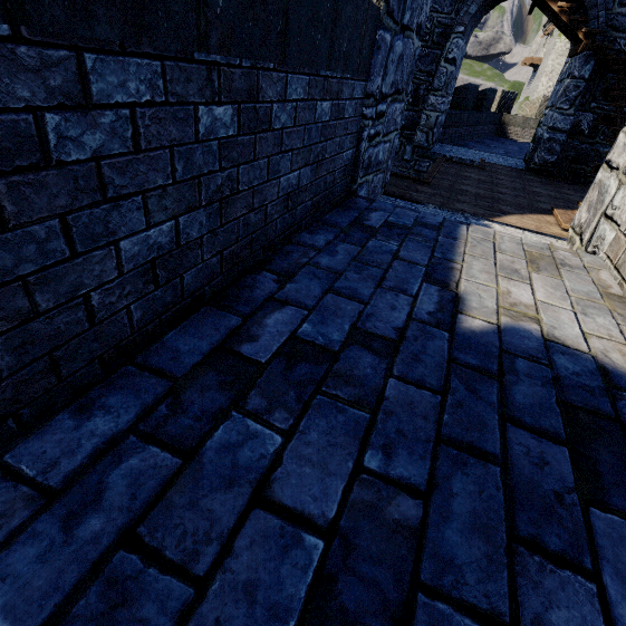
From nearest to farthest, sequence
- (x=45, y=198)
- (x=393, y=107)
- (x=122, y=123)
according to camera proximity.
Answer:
(x=45, y=198), (x=122, y=123), (x=393, y=107)

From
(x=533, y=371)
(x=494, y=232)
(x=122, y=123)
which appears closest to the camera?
(x=122, y=123)

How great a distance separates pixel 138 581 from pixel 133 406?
1.98 feet

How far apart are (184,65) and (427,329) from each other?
1732 millimetres

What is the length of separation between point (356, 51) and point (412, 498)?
323 cm

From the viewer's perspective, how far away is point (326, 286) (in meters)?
2.33

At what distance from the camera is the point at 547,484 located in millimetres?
1355

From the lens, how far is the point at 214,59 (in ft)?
4.90

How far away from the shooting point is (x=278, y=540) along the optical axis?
3.58ft

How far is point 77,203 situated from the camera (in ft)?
3.84

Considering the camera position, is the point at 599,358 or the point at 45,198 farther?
the point at 599,358

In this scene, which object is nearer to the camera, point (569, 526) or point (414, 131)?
point (569, 526)

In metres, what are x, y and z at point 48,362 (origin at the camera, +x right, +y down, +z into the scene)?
(-0.92, 0.17, 1.28)

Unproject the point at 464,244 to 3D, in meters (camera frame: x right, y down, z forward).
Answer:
(1.42, -0.64, 3.27)

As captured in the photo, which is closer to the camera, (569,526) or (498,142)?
(569,526)

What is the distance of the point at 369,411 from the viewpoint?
1.53 meters

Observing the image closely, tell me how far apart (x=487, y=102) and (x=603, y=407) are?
1751 cm

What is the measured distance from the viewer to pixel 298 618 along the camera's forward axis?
958mm

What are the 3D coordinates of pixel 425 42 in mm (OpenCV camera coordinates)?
(3063, -7332, 9346)

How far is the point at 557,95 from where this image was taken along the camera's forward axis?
9308mm

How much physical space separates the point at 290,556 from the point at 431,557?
427 mm

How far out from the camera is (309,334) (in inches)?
74.5

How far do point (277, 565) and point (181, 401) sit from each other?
0.71m
